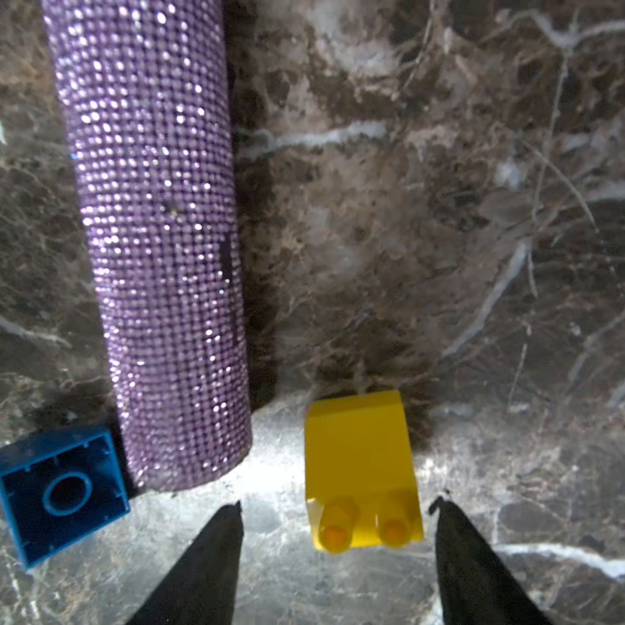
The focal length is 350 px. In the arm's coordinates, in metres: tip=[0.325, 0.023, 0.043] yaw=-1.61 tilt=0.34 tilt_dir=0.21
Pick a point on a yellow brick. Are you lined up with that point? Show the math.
Yellow brick: pixel (357, 454)
Going straight down, the gripper lands at: (334, 521)
Offset right in the picture ≈ 0.006 m
Offset up in the picture ≈ 0.012 m
Picture right, in the arm's axes = (cos(yaw), sin(yaw)) = (cos(-1.61), sin(-1.61)) = (-0.039, -0.999)
Picture up, in the arm's axes = (-sin(yaw), cos(yaw)) = (0.999, -0.039)
Move = offset right × picture right + offset up × picture up = 0.006 × (-0.039, -0.999) + 0.012 × (0.999, -0.039) = (0.012, -0.006) m
Goal = tip + move = (0.325, 0.023) + (0.012, -0.006) = (0.337, 0.017) m
Length of the move = √(0.012² + (-0.006)²) = 0.013 m
Lined up (within 0.02 m)? 0.013 < 0.02, so yes
